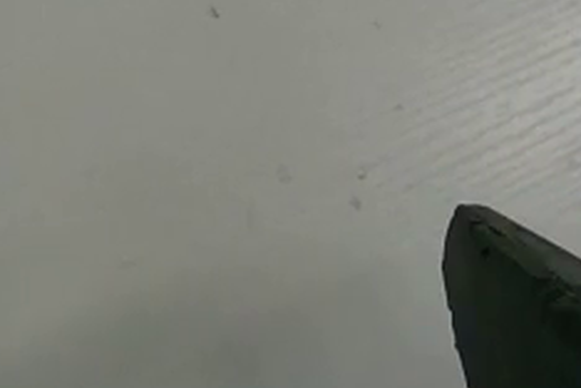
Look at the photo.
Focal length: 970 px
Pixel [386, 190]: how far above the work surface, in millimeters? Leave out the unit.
0

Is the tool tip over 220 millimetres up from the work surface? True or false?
False

